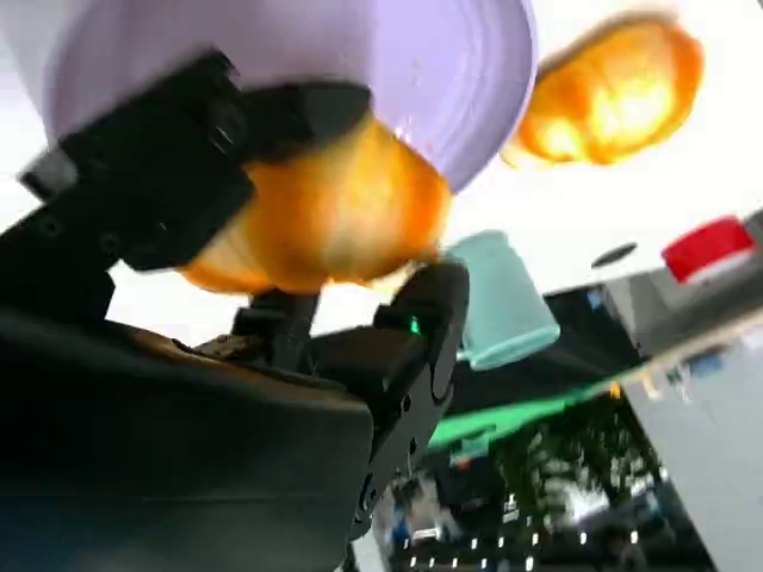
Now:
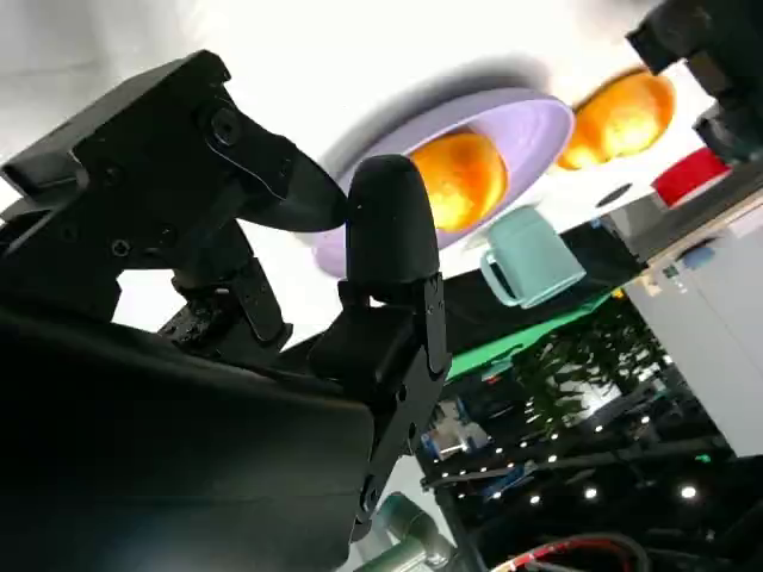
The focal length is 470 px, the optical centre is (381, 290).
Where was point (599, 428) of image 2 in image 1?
[583, 539]
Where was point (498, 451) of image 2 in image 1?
[473, 544]
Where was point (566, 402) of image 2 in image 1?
[550, 501]
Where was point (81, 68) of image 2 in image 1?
out of view
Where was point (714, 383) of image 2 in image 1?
[714, 509]
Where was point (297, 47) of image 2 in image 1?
out of view
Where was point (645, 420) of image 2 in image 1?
[634, 537]
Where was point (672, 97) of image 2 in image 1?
[700, 58]
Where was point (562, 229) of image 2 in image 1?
[547, 289]
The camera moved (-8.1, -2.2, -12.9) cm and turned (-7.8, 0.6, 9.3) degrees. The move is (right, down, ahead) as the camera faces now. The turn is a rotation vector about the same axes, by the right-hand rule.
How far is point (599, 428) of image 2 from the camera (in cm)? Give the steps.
Match in image 1: (583, 539)
Lens distortion: small
With the camera's turn undone = (583, 539) rotated by (7.8, -0.6, -9.3) degrees = (597, 429)
Parallax in x = 597 − 599 = -2 px, too small to triangulate
Depth ≈ 367.5 cm
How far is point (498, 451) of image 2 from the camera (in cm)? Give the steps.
Match in image 1: (473, 544)
Lens distortion: small
With the camera's turn undone = (473, 544) rotated by (7.8, -0.6, -9.3) degrees = (495, 450)
Parallax in x = 495 − 498 = -3 px, too small to triangulate
Depth ≈ 383.7 cm
